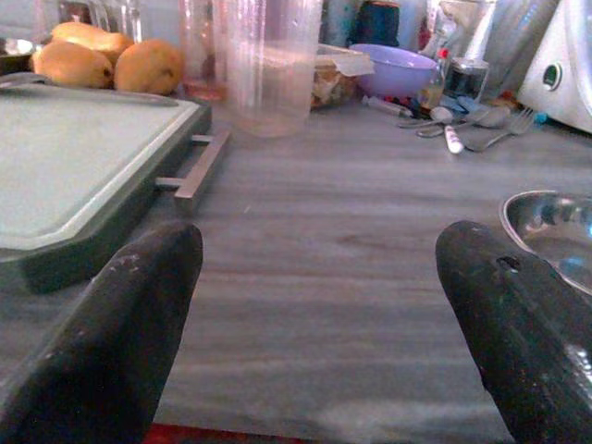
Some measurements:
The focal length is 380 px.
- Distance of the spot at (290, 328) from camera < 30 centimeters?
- Yes.
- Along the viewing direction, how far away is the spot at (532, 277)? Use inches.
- Approximately 2.7 inches.
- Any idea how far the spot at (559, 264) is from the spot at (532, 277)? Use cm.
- Approximately 20.5 centimeters.
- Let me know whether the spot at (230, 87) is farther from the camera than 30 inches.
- No.
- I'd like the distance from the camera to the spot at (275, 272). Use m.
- Approximately 0.202 meters.
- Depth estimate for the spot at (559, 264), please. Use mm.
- Approximately 234 millimeters.
